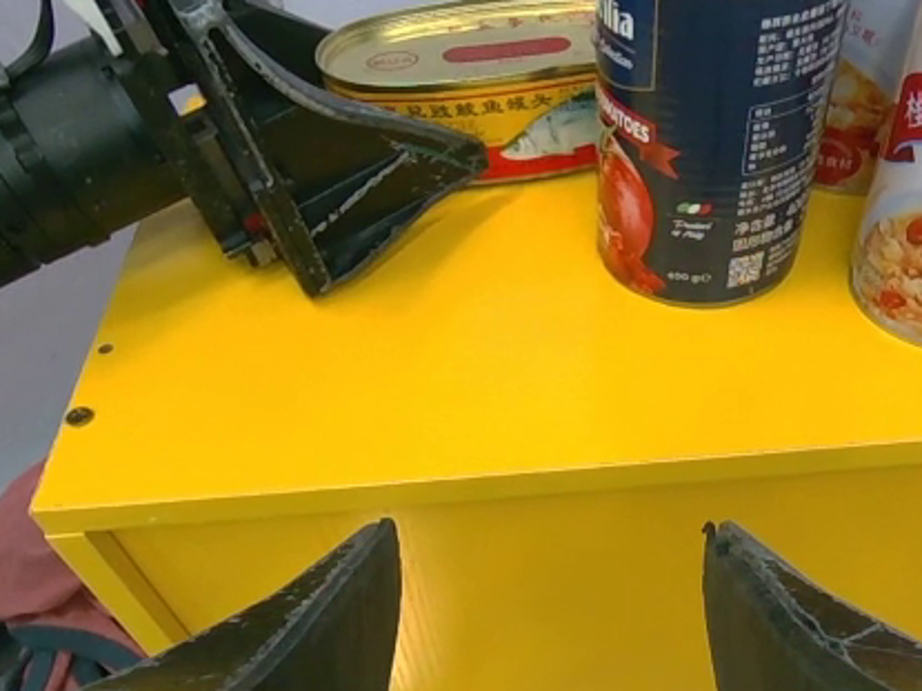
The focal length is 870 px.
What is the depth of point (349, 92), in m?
0.32
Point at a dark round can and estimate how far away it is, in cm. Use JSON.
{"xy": [720, 23], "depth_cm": 22.2}
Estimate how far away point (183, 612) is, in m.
0.31
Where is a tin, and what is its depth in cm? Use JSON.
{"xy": [498, 67], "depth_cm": 32.2}
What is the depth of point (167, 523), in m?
0.26
